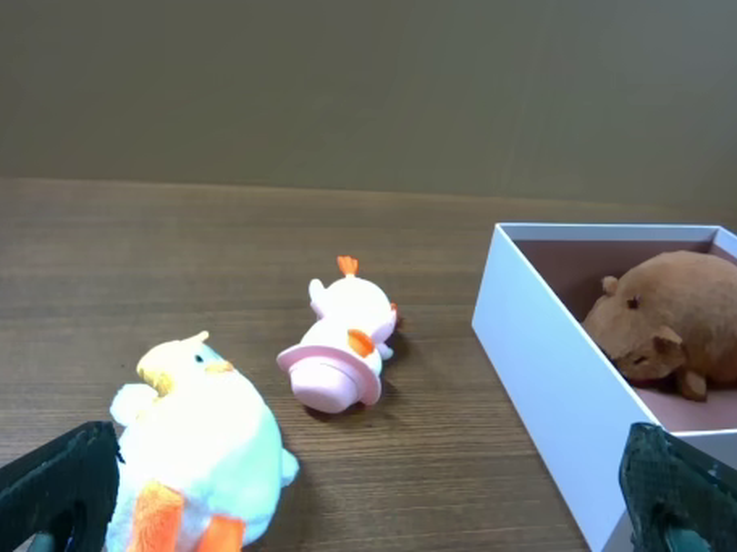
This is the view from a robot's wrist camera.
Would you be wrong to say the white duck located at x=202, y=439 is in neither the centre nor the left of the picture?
Yes.
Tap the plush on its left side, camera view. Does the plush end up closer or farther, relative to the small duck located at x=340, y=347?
Farther.
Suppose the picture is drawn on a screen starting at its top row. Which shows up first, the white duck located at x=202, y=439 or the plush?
The plush.
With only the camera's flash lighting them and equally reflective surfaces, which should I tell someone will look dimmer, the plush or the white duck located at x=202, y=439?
The plush.
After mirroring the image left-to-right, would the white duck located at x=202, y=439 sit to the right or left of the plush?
Right.
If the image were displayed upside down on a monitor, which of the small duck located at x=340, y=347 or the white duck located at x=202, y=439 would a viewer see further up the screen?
The white duck.
